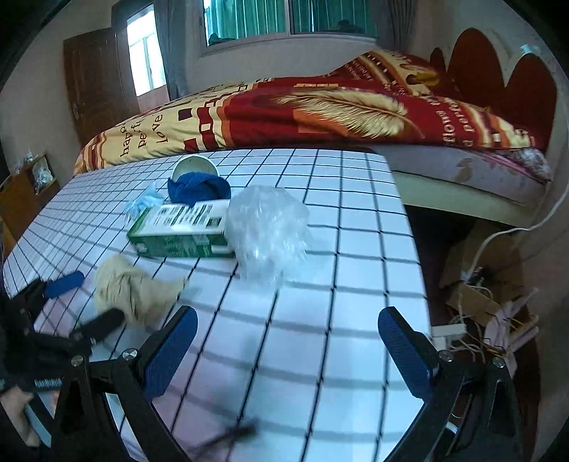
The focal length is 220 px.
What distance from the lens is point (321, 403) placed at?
114 mm

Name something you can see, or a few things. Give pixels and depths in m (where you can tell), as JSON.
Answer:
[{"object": "wad", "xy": [132, 288], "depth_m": 0.156}, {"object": "cardboard box", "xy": [472, 290]}, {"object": "carton", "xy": [177, 227], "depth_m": 0.200}, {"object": "plastic bag", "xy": [266, 227], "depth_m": 0.159}, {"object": "red headboard", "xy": [497, 77]}]

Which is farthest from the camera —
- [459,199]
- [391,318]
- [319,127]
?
[459,199]

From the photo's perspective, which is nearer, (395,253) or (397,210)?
(395,253)

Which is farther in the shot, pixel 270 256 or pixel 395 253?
pixel 395 253

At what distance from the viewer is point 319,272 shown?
0.632ft

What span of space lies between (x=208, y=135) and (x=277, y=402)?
1.793 feet

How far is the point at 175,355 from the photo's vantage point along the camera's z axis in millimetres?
80

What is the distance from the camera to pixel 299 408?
114mm

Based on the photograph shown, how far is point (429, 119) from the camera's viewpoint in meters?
0.36

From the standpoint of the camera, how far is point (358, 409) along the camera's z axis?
0.11m

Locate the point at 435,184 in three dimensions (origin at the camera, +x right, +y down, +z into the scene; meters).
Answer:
(0.397, -0.164, 0.471)

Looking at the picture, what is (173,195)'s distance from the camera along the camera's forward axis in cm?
23.5

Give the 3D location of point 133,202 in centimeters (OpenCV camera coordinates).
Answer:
(-23.8, -6.7, 27.6)

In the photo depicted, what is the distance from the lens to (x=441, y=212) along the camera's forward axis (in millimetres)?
528

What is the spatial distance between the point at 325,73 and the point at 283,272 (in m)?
1.88

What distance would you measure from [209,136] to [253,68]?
5.237 feet

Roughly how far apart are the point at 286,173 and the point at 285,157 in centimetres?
6.4
